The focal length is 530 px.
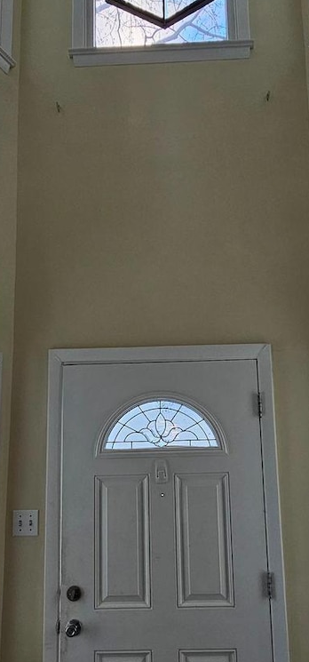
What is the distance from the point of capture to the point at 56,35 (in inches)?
115

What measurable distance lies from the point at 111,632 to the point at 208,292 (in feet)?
5.01

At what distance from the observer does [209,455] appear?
2210 millimetres

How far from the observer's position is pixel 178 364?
2.34m

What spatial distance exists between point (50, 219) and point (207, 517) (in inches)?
61.4

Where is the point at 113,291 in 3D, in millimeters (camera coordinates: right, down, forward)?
(-187, -164, 2493)

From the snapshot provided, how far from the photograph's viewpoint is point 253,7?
9.43 feet

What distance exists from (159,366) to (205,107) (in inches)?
51.3

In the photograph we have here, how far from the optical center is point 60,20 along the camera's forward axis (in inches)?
117

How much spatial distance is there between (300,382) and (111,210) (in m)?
1.20

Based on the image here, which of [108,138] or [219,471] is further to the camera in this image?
[108,138]

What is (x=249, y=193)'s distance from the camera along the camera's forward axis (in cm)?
259

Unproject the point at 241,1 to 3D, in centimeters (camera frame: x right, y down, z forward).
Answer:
(44, -161, 289)

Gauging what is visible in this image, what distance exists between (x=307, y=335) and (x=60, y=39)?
195cm

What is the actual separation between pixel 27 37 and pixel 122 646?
2.93 meters

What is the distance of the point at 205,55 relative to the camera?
2.80m

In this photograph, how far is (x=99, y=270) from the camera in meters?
2.53

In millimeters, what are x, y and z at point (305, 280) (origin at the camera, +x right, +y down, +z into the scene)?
(685, -216, 2435)

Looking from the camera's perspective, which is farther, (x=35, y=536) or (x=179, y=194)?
(x=179, y=194)

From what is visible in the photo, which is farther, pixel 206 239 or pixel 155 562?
pixel 206 239

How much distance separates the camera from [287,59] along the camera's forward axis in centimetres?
277
